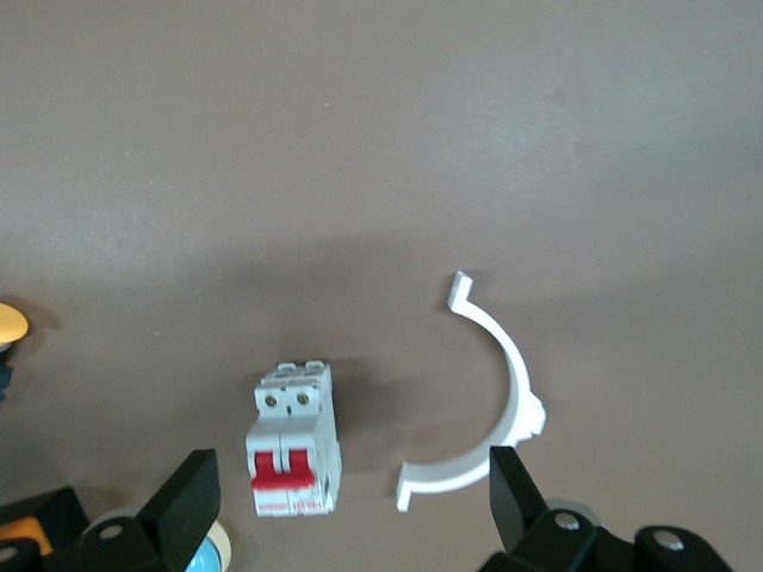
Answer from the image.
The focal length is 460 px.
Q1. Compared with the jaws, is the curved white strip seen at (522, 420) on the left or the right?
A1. right

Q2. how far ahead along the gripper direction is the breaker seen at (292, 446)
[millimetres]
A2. 65

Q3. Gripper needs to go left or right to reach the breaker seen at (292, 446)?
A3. left

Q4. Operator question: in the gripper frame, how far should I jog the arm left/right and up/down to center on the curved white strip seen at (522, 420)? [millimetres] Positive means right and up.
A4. [94, -32]

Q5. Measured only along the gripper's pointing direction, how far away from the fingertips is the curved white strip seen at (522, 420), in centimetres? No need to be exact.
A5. 11

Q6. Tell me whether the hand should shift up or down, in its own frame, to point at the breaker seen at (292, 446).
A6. down

